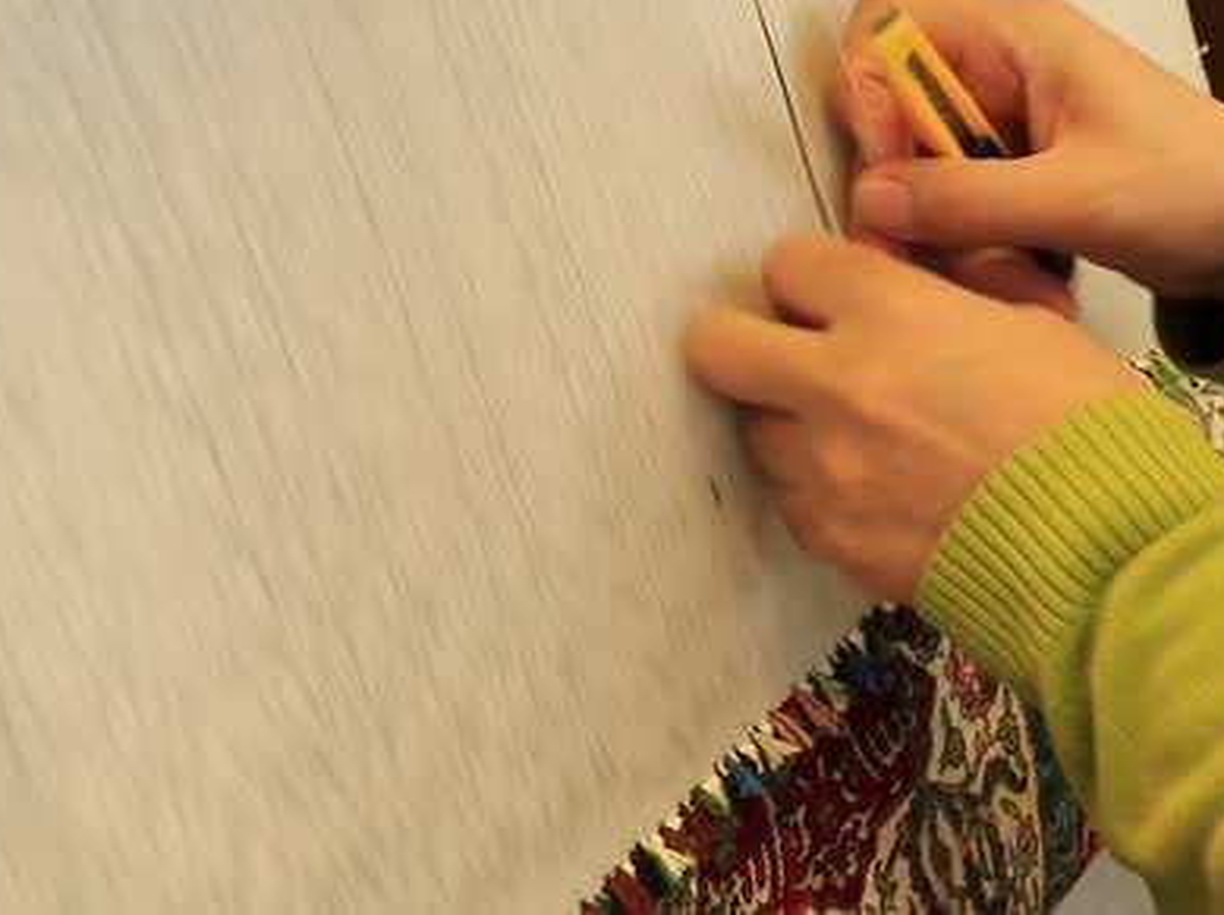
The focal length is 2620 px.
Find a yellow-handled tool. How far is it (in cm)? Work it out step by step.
Pixel: (939, 102)
Edges: (879, 20), (1068, 275)
Size in pixels = √((1068 - 879)² + (275 - 20)²) = 317 px
Real size ≈ 9.0 cm
Distance from the camera = focal length · real size / size in pixels = 2620 · 9.0 / 317 = 74.4 cm
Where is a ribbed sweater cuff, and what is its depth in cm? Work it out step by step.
Pixel: (1065, 529)
Edges: (951, 636), (1184, 416)
Size in pixels = √((1184 - 951)² + (636 - 416)²) = 320 px
Real size ≈ 8.7 cm
Distance from the camera = focal length · real size / size in pixels = 2620 · 8.7 / 320 = 71.2 cm
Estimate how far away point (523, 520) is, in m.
0.671
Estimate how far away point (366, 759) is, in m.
0.639
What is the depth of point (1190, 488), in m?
0.720
